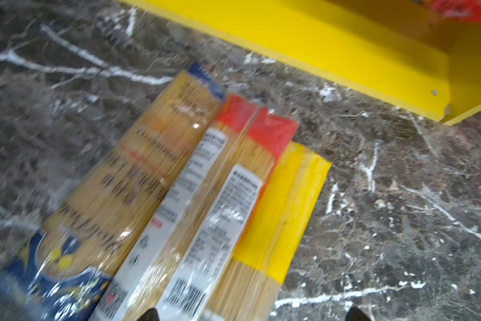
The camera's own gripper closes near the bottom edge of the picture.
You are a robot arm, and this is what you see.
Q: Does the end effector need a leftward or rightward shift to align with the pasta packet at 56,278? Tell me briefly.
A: left
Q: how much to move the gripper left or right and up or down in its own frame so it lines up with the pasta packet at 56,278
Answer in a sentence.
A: It's 151 mm left and 46 mm down in the gripper's frame.
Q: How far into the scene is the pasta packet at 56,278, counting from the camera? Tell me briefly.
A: 173 mm, roughly.
